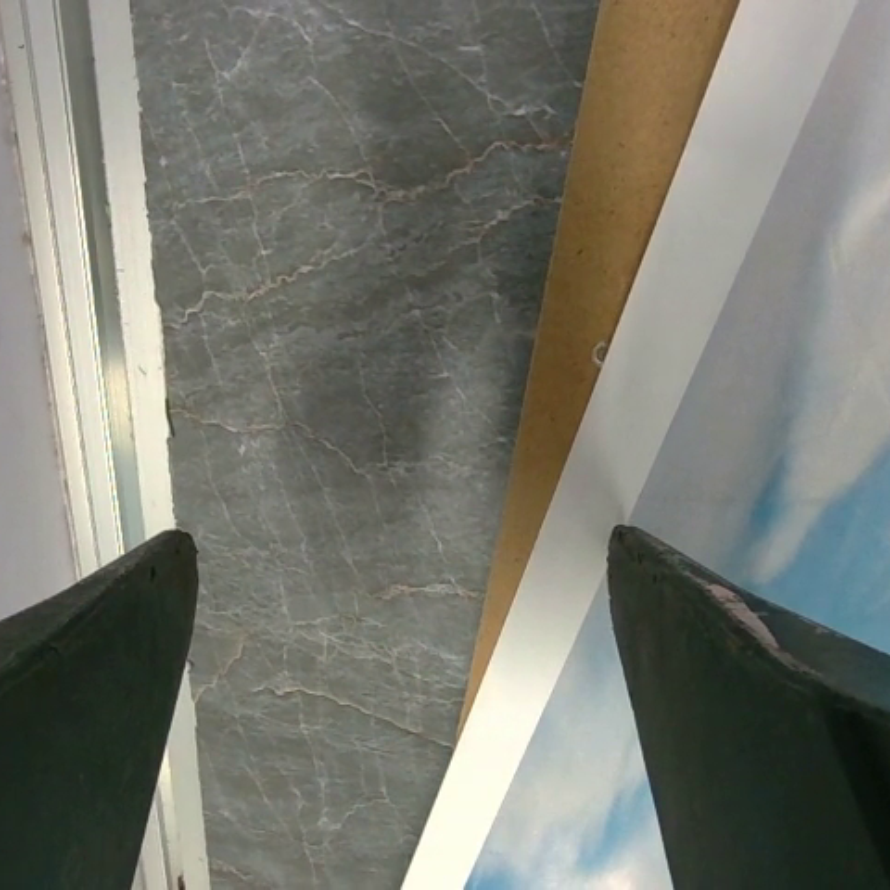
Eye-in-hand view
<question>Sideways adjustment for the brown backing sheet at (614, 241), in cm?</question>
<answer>Right 3.6 cm.</answer>
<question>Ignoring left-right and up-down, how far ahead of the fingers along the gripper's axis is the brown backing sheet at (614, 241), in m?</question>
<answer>0.030 m.</answer>
